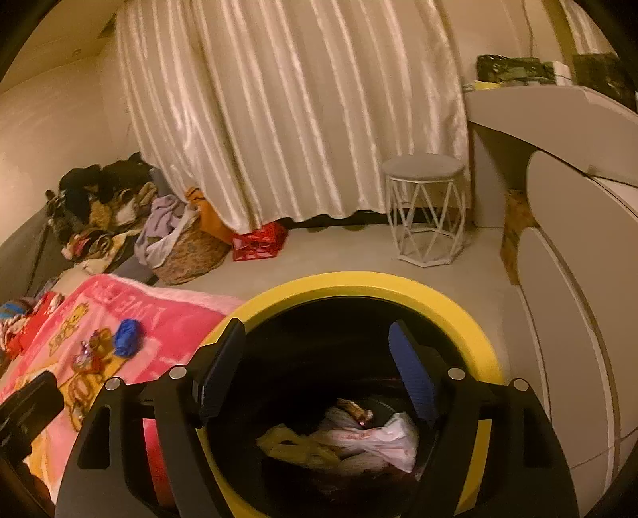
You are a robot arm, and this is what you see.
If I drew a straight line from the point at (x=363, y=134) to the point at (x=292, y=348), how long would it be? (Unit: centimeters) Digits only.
109.5
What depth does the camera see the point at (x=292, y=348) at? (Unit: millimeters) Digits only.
276
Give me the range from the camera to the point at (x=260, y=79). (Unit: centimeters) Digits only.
99.1
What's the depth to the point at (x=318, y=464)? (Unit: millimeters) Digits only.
231
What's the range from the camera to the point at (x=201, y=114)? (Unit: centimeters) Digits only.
110.4
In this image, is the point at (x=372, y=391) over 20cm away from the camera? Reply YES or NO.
YES
